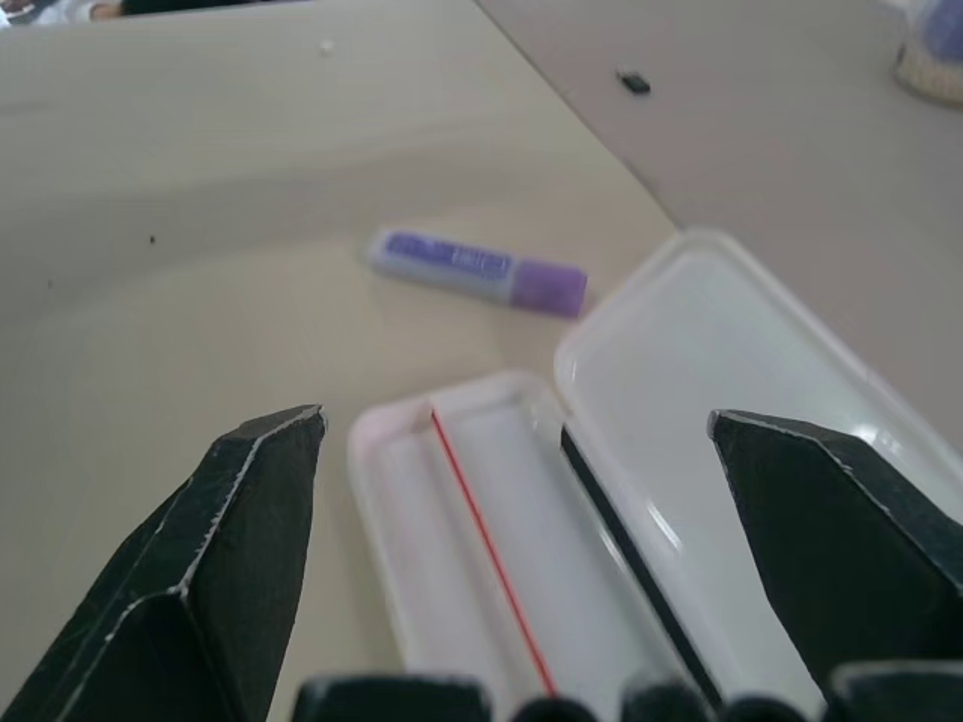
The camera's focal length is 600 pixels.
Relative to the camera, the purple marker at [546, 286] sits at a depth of 30 cm.
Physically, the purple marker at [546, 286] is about 11 cm in length.
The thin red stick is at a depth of 25 cm.
